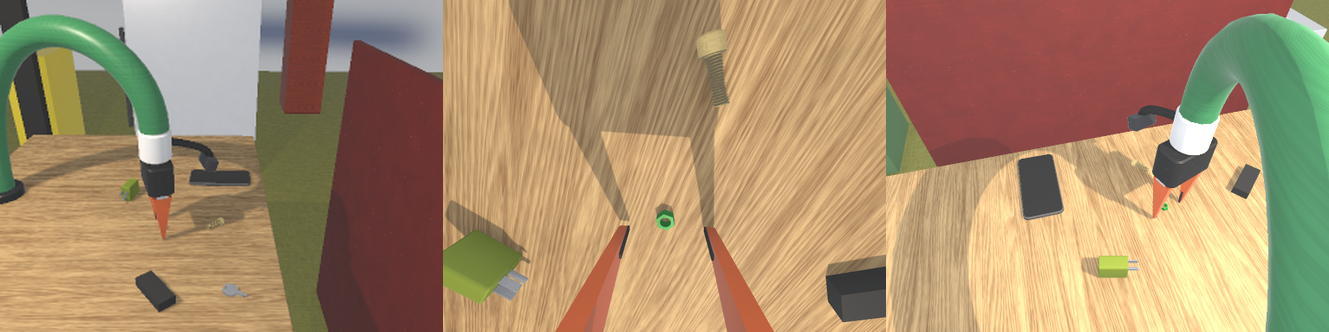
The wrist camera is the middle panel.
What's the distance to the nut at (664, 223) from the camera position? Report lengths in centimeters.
The camera is 15.3 centimeters from the nut at (664, 223).

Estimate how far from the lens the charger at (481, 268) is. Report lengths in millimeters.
That's 152 millimeters.

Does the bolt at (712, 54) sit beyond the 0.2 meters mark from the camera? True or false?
false

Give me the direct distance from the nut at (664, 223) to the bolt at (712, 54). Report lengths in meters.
Somewhere around 0.119 meters.

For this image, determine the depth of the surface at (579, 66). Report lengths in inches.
I'd estimate 4.8 inches.

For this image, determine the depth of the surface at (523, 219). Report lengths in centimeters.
Depth: 16.6 centimeters.

